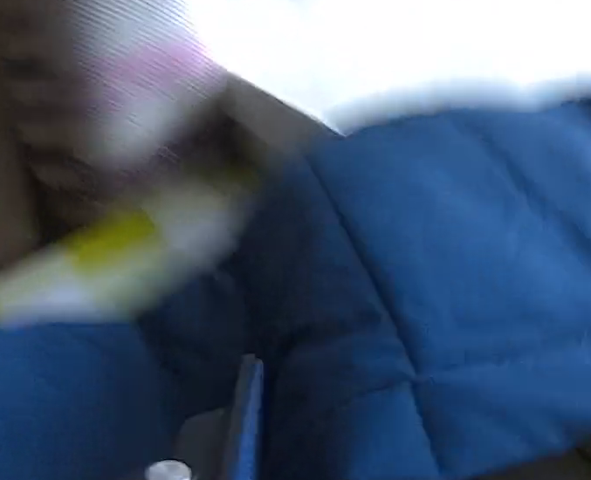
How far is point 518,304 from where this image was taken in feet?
0.29

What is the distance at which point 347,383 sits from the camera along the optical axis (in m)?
0.09

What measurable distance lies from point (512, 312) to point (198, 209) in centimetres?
25.4

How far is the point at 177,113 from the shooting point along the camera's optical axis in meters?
0.34

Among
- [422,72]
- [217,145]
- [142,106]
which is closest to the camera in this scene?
[422,72]

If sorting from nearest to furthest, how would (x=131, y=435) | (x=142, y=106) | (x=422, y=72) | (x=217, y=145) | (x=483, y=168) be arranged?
1. (x=483, y=168)
2. (x=131, y=435)
3. (x=422, y=72)
4. (x=142, y=106)
5. (x=217, y=145)

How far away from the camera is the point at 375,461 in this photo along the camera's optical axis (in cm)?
7.5

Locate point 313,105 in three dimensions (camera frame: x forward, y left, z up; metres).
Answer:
(0.264, -0.009, 0.067)

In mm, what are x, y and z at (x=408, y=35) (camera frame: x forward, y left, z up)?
(324, -72, 131)

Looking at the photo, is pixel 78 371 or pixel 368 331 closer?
pixel 368 331

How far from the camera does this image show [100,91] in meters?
0.31

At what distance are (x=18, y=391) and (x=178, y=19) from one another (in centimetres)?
23.3

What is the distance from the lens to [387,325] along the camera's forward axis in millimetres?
93

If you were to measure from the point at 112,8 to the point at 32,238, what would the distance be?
0.42 metres

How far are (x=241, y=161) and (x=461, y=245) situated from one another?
274 millimetres

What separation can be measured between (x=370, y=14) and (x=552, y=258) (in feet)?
1.06

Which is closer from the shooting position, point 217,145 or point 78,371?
point 78,371

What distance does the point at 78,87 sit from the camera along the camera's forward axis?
0.31 meters

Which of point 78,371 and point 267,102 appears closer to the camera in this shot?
point 78,371

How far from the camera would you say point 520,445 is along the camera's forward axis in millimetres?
75

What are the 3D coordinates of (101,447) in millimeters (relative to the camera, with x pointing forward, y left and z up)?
(158, 62, -67)

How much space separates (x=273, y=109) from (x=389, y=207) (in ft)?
0.64

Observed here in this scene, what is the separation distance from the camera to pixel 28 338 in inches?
7.16
